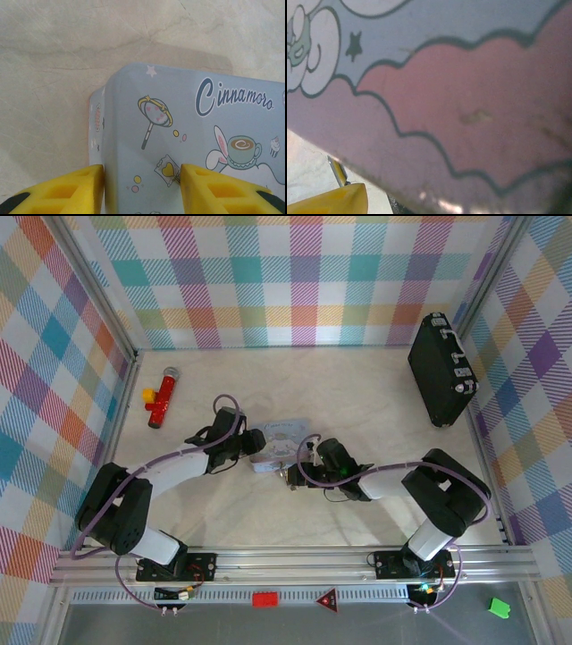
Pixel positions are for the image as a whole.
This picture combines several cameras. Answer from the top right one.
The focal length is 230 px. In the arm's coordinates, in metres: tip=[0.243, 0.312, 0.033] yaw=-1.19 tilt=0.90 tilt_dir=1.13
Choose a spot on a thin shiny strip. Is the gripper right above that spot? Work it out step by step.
Thin shiny strip: at (337, 171)
Spot straight below the gripper: (455, 187)
Offset right in the picture ≈ -0.114 m
Offset up in the picture ≈ -0.001 m
Picture right, in the arm's axes = (cos(yaw), sin(yaw)) = (cos(-1.19), sin(-1.19)) = (0.372, -0.928)
Picture up, in the arm's axes = (-sin(yaw), cos(yaw)) = (0.928, 0.372)
Move = offset right × picture right + offset up × picture up = -0.114 × (0.372, -0.928) + (-0.001) × (0.928, 0.372) = (-0.043, 0.105) m
Goal = tip + move = (0.243, 0.312) + (-0.043, 0.105) = (0.200, 0.417) m
Length of the move = √((-0.043)² + 0.105²) = 0.113 m
Lined up (within 0.02 m)? 0.113 ≥ 0.02, so no
